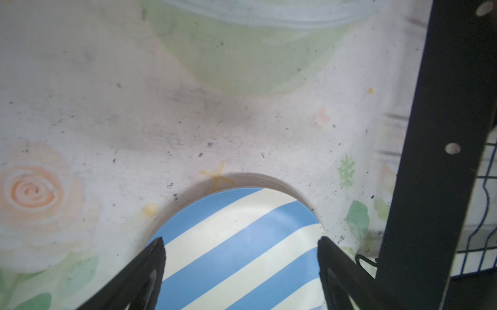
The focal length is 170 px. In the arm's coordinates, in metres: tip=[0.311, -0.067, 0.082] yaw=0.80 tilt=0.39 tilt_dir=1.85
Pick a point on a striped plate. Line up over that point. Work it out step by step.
Striped plate: pixel (240, 240)
Where the gripper would land: (226, 200)
Gap right in the picture ≈ 0.016 m
Gap up in the picture ≈ -0.045 m
Picture right, in the arm's axes = (cos(yaw), sin(yaw)) = (cos(0.80), sin(0.80)) = (0.697, 0.717)
Picture up, in the arm's axes = (-sin(yaw), cos(yaw)) = (-0.717, 0.697)
Move = gap right × picture right + gap up × picture up = 0.016 × (0.697, 0.717) + (-0.045) × (-0.717, 0.697) = (0.043, -0.020) m
Goal = tip + move = (0.311, -0.067) + (0.043, -0.020) = (0.354, -0.087) m
Length of the move = √(0.043² + (-0.020)²) = 0.047 m
Lined up before moving (within 0.02 m)? 0.047 ≥ 0.02, so no
